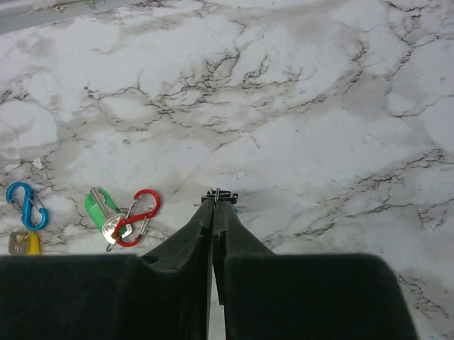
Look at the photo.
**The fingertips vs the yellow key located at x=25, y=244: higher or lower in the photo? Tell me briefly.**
The fingertips are higher in the photo.

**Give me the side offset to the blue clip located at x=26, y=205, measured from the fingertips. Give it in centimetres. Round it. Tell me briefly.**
From here, 17 cm to the left.

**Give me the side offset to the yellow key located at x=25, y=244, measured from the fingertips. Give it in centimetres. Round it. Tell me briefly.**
From here, 17 cm to the left.

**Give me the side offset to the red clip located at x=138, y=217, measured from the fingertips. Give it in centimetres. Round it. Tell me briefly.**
From here, 7 cm to the left.

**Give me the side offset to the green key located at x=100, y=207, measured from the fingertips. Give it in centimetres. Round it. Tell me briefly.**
From here, 10 cm to the left.

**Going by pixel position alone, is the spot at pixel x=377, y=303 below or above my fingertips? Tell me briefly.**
In the photo, the spot at pixel x=377, y=303 is below the fingertips.

